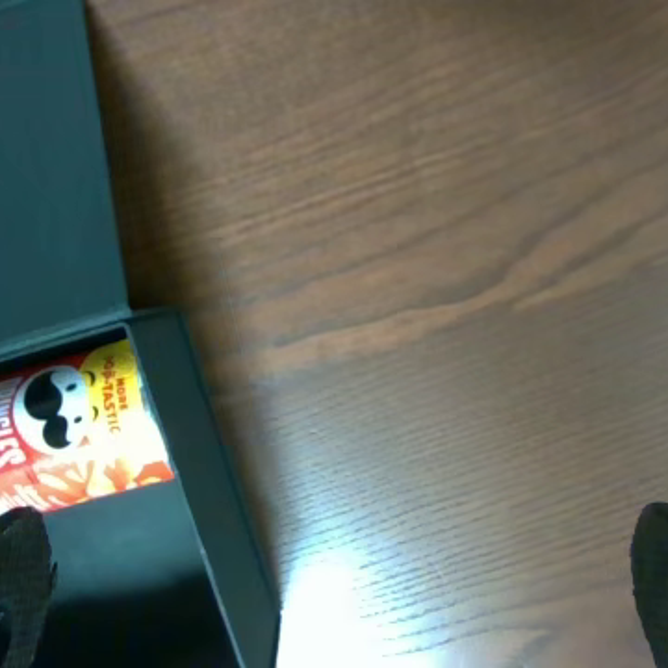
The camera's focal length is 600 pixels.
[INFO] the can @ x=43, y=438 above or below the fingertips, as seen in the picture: above
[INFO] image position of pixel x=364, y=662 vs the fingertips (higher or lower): lower
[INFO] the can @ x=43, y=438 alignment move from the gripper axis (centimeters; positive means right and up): (-12.0, -7.2)
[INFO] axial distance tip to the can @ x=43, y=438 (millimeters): 134
